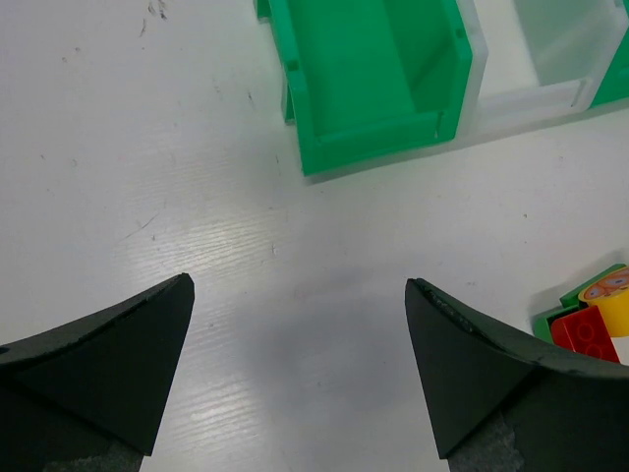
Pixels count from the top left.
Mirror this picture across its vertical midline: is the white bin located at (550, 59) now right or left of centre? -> left
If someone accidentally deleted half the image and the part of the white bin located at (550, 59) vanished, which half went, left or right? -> right
